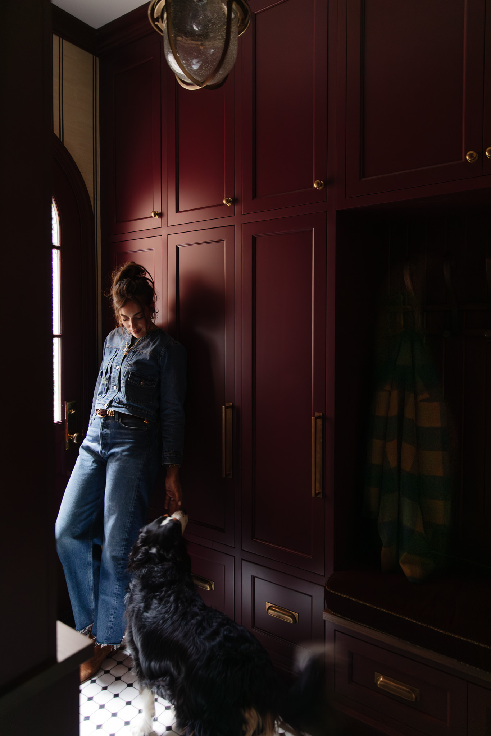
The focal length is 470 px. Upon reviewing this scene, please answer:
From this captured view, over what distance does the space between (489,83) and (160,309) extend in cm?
149

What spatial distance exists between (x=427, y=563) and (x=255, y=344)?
1016 millimetres

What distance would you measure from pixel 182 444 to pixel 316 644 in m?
0.91

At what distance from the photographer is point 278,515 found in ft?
6.04

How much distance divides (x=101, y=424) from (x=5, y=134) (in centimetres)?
158

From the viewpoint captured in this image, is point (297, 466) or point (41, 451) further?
point (297, 466)

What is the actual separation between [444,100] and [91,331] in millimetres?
1849

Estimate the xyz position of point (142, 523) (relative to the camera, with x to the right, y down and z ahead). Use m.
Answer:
(-0.44, 0.66, 1.99)

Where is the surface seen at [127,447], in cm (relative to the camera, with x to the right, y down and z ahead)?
(-49, 33, 196)

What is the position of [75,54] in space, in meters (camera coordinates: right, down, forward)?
(-0.84, -1.55, 2.31)

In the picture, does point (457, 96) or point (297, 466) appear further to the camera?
point (297, 466)

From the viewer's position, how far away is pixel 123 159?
234cm

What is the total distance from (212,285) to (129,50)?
128cm

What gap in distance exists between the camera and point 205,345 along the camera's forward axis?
2.04 m

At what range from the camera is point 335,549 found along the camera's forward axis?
1.71m

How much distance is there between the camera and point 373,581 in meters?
1.65

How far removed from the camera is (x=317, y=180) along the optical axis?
1.67 metres

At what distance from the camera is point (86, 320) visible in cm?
242

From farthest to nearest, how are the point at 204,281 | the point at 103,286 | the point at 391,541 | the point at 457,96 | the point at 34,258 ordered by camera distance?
the point at 103,286, the point at 204,281, the point at 391,541, the point at 457,96, the point at 34,258

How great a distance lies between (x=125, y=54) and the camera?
7.50ft

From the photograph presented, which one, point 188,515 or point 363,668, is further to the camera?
point 188,515

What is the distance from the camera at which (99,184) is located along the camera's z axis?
97.3 inches

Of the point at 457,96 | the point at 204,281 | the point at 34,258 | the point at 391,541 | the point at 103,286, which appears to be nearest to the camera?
the point at 34,258
